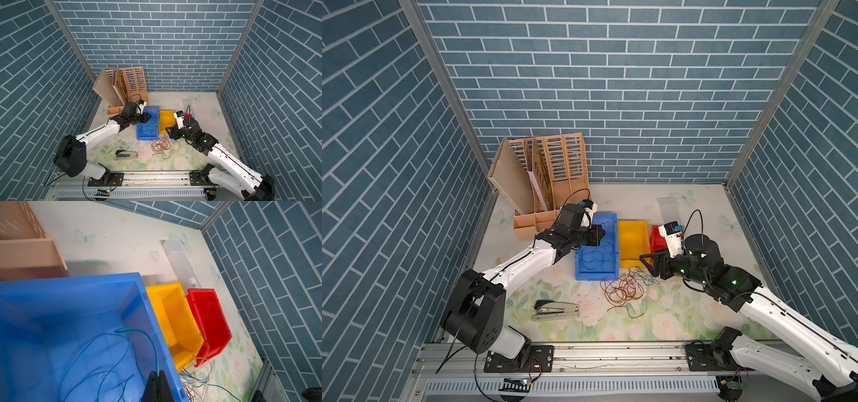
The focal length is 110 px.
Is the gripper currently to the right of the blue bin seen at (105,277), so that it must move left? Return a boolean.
True

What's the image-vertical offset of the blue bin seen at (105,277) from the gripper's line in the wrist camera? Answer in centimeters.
5.6 up

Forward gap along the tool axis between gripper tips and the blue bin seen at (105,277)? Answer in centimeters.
8.2

